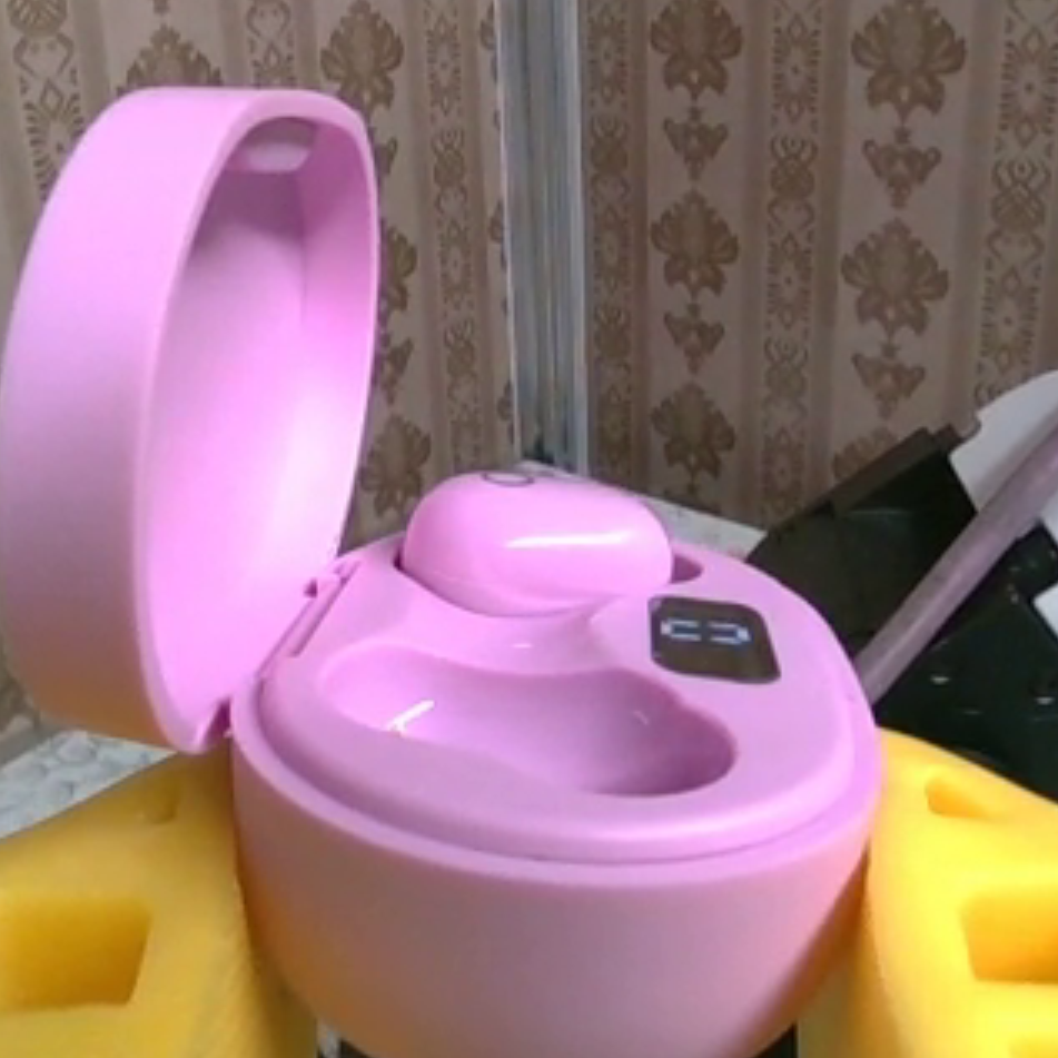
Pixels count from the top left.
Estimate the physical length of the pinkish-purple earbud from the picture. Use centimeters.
2.1 centimeters
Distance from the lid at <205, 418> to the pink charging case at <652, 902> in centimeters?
4.9 centimeters
